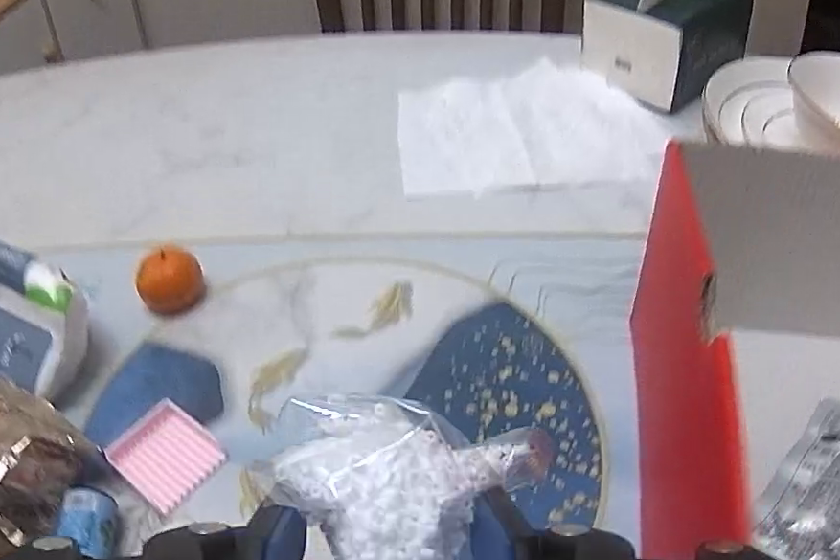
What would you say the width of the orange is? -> Approximately 1.5 in.
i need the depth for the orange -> Approximately 14.6 in.
